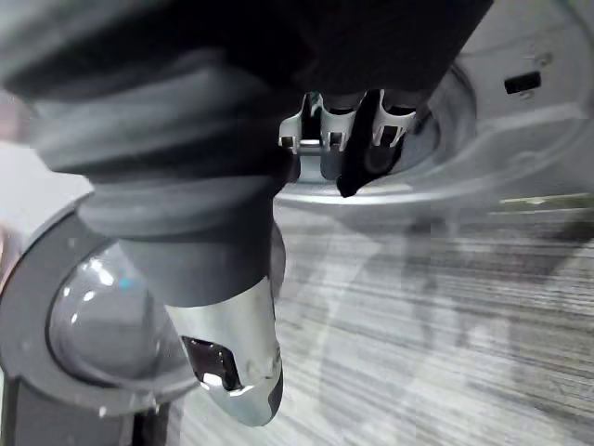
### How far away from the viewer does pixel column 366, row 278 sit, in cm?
69cm

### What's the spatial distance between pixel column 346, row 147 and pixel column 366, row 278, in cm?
58cm

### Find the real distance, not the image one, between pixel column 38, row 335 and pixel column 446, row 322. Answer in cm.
67cm

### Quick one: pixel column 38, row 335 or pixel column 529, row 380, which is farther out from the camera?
Pixel column 529, row 380

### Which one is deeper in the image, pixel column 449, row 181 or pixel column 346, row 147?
Pixel column 449, row 181

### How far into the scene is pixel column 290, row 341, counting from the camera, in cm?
84cm

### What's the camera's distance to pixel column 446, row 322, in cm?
56cm

